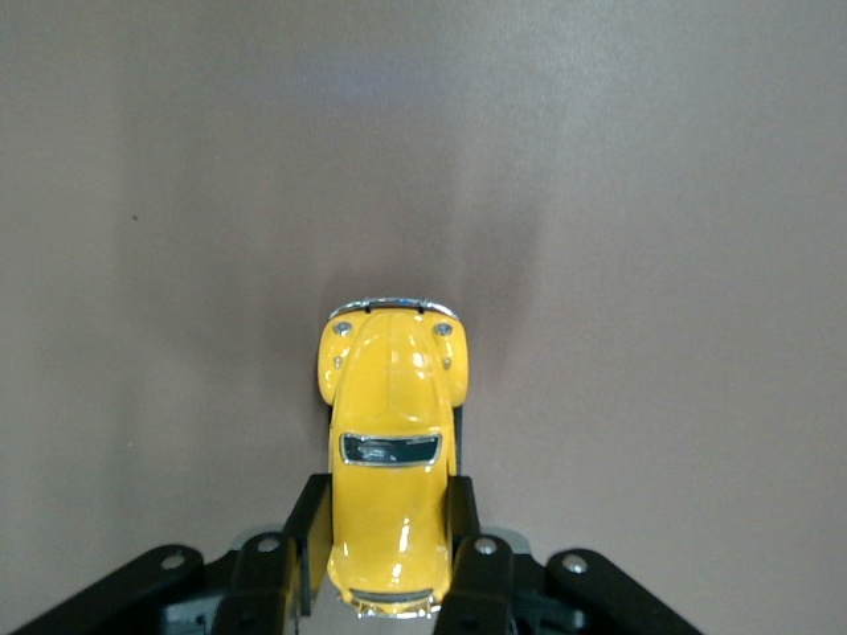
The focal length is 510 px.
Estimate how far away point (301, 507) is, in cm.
13.8
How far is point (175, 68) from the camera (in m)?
0.15
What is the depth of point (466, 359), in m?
0.15
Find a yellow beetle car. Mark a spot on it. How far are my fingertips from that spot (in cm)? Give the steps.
Where the fingertips would meet: pixel (393, 505), depth ≈ 16.4 cm
Yellow beetle car: pixel (392, 356), depth ≈ 13.9 cm
Forward = object depth − fingertip depth = 13.9 − 16.4 = -2.5 cm
Right of the fingertips ≈ 0.1 cm
Down from the fingertips ≈ -5.0 cm
Straight-line distance = √(forward² + right² + down²) = √((-2.5)² + 0.1² + (-5.0)²) = 5.6 cm
